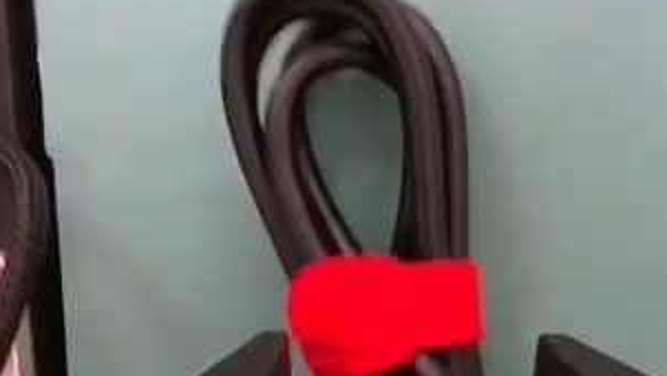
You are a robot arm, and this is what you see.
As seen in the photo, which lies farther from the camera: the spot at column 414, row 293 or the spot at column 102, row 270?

The spot at column 102, row 270.

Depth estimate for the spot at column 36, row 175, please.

6.1 in.

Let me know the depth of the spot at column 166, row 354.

6.3 in.

